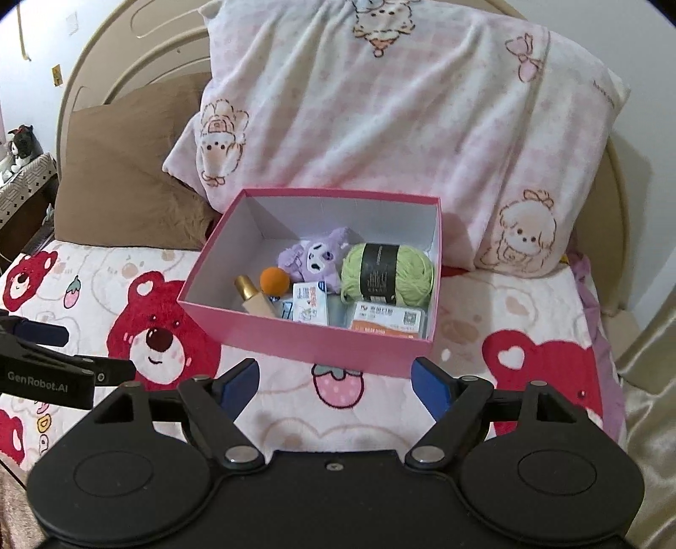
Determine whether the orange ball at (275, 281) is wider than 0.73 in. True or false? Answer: true
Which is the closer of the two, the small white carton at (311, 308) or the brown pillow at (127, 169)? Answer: the small white carton
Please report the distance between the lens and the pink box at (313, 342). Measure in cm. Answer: about 33.5 cm
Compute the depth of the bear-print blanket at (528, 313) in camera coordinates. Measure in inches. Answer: about 15.3 in
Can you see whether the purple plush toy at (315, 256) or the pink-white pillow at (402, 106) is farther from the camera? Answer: the purple plush toy
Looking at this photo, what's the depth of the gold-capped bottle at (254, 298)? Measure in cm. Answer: about 40.2 cm
